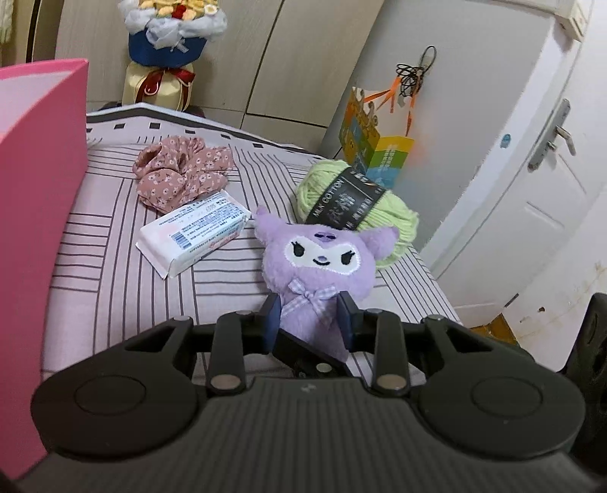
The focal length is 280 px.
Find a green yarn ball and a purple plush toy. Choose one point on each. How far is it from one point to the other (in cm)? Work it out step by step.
Green yarn ball: pixel (390, 211), depth ≈ 24.2 cm
Purple plush toy: pixel (310, 262), depth ≈ 17.8 cm
Gap across the image ≈ 8.1 cm
Depth gap = 24.2 - 17.8 = 6.4 cm
Straight-line distance = √(gap across the image² + depth gap²) = √(8.1² + 6.4²) = 10.3 cm
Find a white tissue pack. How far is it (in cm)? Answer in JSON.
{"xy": [173, 242], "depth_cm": 18.8}
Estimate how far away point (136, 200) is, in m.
0.226
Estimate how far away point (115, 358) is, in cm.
5.8
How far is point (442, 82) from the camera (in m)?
0.610
